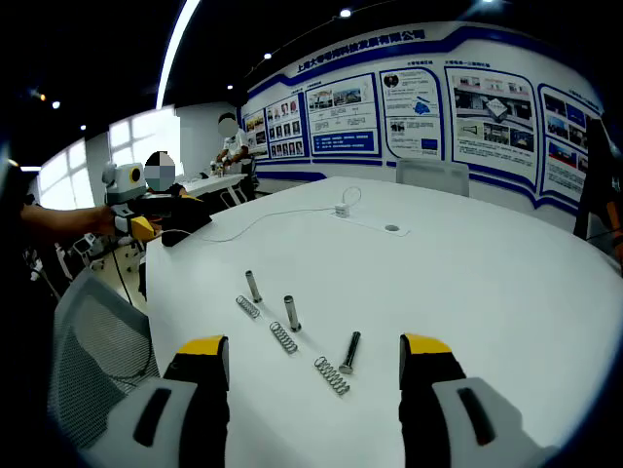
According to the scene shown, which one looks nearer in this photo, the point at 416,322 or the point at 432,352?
the point at 432,352

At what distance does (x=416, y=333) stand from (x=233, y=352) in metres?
0.246

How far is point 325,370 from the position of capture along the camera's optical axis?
0.672 feet

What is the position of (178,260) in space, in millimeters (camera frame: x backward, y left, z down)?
(-480, 381, 54)

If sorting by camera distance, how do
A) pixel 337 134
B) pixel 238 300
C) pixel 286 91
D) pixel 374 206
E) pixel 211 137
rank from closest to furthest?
pixel 238 300
pixel 374 206
pixel 337 134
pixel 286 91
pixel 211 137

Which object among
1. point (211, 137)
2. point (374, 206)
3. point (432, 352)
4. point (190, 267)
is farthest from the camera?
point (211, 137)

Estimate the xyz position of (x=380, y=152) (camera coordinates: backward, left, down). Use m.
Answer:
(-2.174, -0.765, -1.045)

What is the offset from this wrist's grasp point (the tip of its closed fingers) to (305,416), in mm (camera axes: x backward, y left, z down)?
(-26, 14, 116)

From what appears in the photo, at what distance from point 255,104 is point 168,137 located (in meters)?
2.046

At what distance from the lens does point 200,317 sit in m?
0.291

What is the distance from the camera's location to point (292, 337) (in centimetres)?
25.5

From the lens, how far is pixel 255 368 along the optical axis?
210 mm

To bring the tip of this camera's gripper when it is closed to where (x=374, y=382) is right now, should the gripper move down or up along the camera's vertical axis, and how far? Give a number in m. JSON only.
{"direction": "down", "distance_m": 0.094}

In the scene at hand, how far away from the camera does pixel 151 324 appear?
26.7 cm

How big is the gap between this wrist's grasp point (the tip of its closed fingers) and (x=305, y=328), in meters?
0.155

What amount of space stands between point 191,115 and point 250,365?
5139 millimetres

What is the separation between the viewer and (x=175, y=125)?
3.203 m

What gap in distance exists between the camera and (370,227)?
0.549 metres

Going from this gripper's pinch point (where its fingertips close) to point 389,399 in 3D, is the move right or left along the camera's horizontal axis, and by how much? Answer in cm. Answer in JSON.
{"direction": "right", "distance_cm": 7.4}

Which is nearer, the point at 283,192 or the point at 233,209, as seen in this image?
the point at 233,209

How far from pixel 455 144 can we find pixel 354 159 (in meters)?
1.303

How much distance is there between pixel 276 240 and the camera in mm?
532

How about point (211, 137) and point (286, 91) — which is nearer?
point (286, 91)

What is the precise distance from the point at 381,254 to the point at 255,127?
436.5cm

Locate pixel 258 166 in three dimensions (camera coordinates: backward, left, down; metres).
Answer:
(-4.257, 1.267, -1.680)

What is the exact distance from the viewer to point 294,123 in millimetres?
2928

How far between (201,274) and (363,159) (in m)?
2.415
